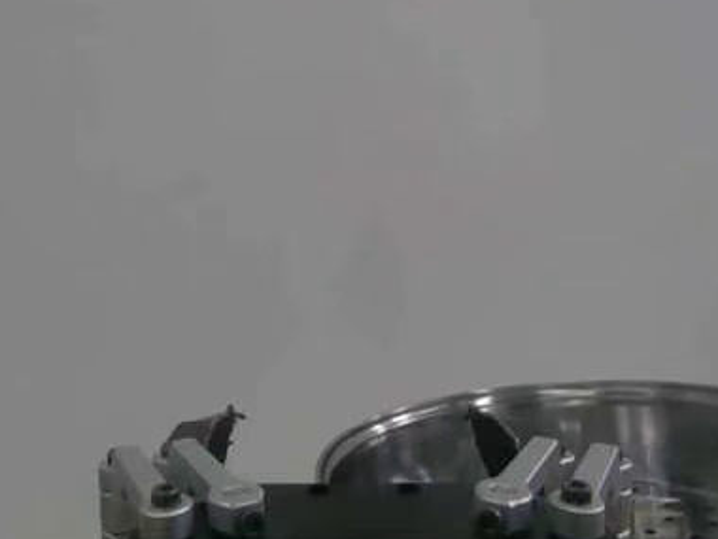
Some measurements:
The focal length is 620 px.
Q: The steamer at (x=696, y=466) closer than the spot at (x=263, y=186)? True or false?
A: True.
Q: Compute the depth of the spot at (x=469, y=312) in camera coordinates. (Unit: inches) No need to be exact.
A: 27 inches.
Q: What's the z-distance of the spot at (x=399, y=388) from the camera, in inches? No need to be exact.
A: 27 inches.
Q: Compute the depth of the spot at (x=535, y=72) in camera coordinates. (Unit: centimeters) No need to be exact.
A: 67 centimeters.
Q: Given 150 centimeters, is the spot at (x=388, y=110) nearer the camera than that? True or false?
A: True.
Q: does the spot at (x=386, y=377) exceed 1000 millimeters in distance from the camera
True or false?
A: False.
